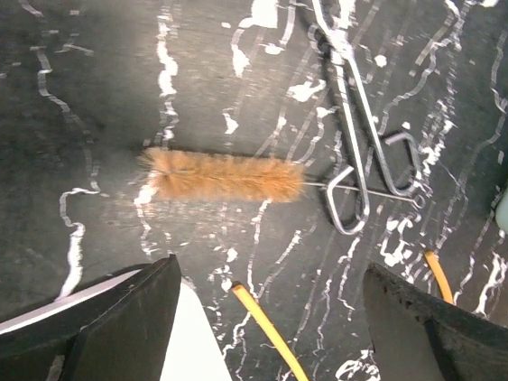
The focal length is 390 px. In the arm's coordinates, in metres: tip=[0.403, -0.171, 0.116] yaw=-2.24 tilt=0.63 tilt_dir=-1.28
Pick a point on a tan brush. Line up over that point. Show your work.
Tan brush: pixel (224, 177)
Where the gripper would land: (208, 195)
Offset right in the image ~ 0.004 m
Offset up in the image ~ 0.016 m
Image right, in the arm's axes = (cos(yaw), sin(yaw)) = (cos(-2.24), sin(-2.24)) = (-0.620, -0.784)
Image up, in the arm's axes = (-sin(yaw), cos(yaw)) = (0.784, -0.620)
Move = offset right * image right + offset up * image up = 0.004 * (-0.620, -0.784) + 0.016 * (0.784, -0.620) = (0.010, -0.013) m
New position = tip + move = (0.403, -0.171) + (0.010, -0.013) = (0.413, -0.184) m
Distance to move = sqrt(0.010**2 + (-0.013)**2) = 0.016 m
Lined up before the move (within 0.02 m)? 0.016 < 0.02, so yes
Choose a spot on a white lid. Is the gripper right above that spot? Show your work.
White lid: pixel (189, 378)
Where the gripper would land: (208, 195)
Offset right in the image ~ -0.023 m
Offset up in the image ~ -0.128 m
Image right, in the arm's axes = (cos(yaw), sin(yaw)) = (cos(-2.24), sin(-2.24)) = (-0.620, -0.784)
Image up, in the arm's axes = (-sin(yaw), cos(yaw)) = (0.784, -0.620)
Move = offset right * image right + offset up * image up = -0.023 * (-0.620, -0.784) + (-0.128) * (0.784, -0.620) = (-0.086, 0.097) m
New position = tip + move = (0.403, -0.171) + (-0.086, 0.097) = (0.317, -0.074) m
Distance to move = sqrt((-0.086)**2 + 0.097**2) = 0.130 m
Lined up (within 0.02 m)? 0.130 >= 0.02, so no
